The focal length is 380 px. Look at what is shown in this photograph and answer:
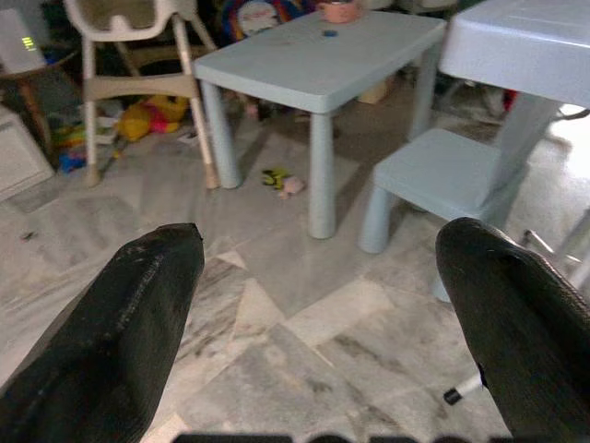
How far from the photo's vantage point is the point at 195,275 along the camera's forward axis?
9.7 cm

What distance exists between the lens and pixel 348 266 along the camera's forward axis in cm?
109.8

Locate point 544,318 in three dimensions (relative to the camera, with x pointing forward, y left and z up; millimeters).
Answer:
(62, -41, -16)

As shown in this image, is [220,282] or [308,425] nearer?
[308,425]

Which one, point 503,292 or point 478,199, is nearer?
point 503,292

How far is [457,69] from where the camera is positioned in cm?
34.2

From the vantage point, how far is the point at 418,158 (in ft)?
3.248

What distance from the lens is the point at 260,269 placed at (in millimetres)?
1113

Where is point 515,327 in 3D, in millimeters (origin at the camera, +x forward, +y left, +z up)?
(68, -40, -19)

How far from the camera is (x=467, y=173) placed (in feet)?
3.046

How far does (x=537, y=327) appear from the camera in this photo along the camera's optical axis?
6.3cm

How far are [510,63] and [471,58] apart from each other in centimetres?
3.2

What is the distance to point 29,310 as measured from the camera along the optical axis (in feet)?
3.464

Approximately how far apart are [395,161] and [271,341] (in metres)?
0.565

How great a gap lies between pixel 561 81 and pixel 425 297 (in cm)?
79.2

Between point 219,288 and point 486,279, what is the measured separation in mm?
1041

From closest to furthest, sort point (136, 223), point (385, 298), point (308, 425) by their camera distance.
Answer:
point (308, 425)
point (385, 298)
point (136, 223)

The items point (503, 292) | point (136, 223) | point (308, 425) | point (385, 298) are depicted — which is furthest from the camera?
point (136, 223)

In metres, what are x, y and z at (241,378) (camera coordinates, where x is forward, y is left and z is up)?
(0.879, 0.134, -0.370)

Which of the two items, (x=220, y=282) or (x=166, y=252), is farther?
(x=220, y=282)

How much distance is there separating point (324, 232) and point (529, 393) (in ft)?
3.630

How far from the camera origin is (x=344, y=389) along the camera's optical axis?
2.778 feet

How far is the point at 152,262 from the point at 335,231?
3.751 feet
